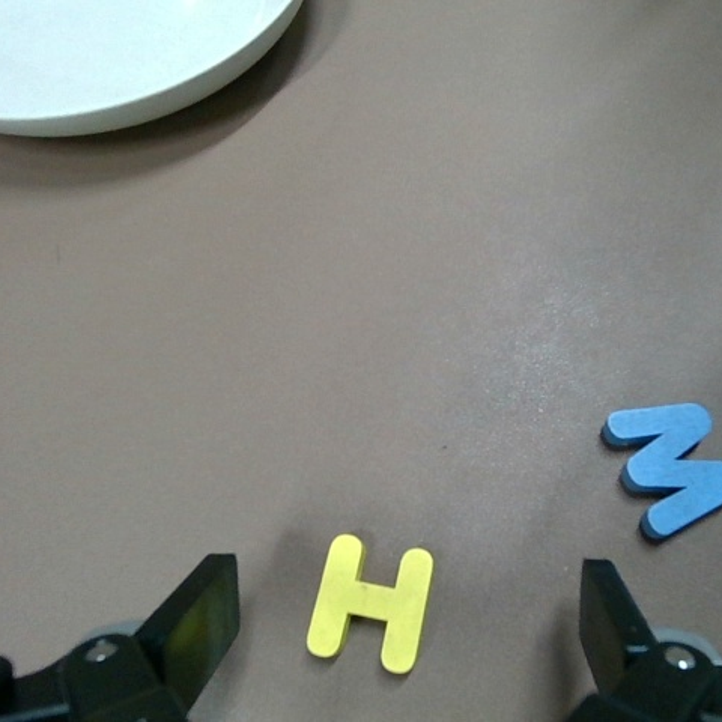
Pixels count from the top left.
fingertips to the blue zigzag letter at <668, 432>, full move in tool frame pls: right by 7.7 cm, up by 4.1 cm, forward by 1.5 cm
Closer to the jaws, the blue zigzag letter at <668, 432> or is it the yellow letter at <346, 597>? the yellow letter
